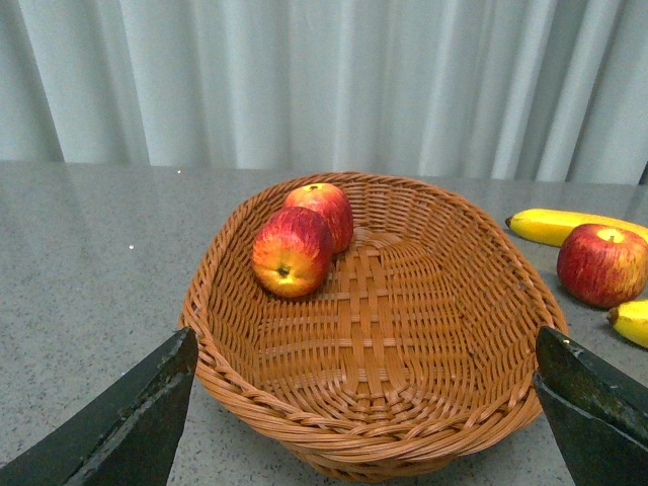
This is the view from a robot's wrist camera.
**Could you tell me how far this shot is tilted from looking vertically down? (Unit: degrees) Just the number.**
61

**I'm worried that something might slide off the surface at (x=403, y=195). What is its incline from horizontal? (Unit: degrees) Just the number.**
65

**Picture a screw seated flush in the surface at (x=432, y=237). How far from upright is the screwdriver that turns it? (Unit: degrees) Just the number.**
67

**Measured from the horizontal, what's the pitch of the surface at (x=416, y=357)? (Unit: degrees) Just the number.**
6

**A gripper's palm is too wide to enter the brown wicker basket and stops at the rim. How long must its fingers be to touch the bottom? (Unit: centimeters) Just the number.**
5.8

